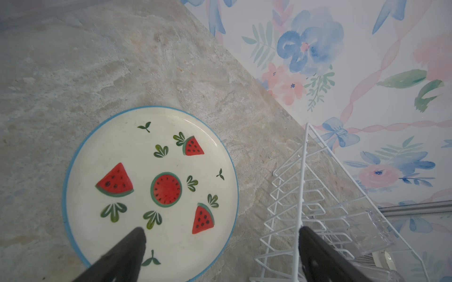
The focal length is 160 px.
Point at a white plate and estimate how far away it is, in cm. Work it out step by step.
Position in the image: (118, 142)
Edge pixels: (68, 169), (236, 217)
Size in pixels = √((236 - 68)² + (217 - 169)²) = 175 px
True size ≈ 20.5 cm
Depth = focal length · true size / size in pixels = 160 · 20.5 / 175 = 18.7 cm
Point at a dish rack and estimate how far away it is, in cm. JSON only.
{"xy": [350, 219], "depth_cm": 32.4}
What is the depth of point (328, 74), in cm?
43.9
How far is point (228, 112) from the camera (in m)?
0.347
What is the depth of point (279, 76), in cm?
47.8
